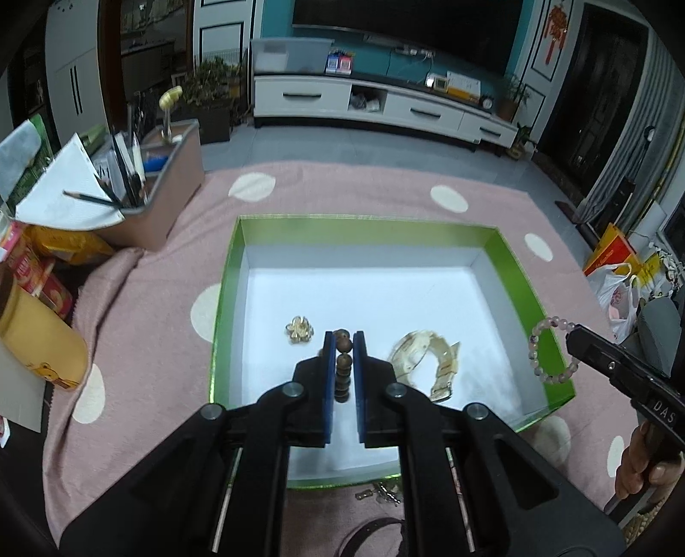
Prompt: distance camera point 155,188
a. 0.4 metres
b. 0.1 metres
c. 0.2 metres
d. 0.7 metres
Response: c

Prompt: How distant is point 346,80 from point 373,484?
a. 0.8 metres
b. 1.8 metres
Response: b

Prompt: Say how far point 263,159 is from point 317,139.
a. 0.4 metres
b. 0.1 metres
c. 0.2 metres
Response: a

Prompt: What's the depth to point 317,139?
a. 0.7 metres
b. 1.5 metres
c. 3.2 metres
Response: b

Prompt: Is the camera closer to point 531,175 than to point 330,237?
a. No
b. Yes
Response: a

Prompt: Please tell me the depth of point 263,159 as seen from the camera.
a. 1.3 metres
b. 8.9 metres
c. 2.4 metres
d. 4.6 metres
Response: a

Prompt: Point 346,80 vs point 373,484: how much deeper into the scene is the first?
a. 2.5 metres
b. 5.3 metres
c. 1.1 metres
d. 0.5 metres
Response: c

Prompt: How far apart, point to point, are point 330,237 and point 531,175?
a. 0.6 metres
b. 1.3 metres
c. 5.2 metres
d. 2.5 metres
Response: d

